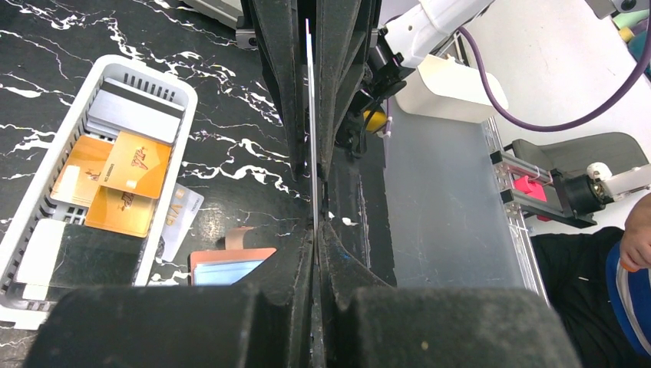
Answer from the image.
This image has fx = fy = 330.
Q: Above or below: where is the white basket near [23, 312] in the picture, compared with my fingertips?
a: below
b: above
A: a: below
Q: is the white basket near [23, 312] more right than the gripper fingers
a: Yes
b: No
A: b: No
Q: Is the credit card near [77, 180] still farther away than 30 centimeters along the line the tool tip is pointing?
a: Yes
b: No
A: b: No
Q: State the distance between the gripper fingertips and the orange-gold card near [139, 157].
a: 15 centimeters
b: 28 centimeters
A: b: 28 centimeters
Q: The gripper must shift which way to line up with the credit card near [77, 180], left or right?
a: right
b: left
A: b: left
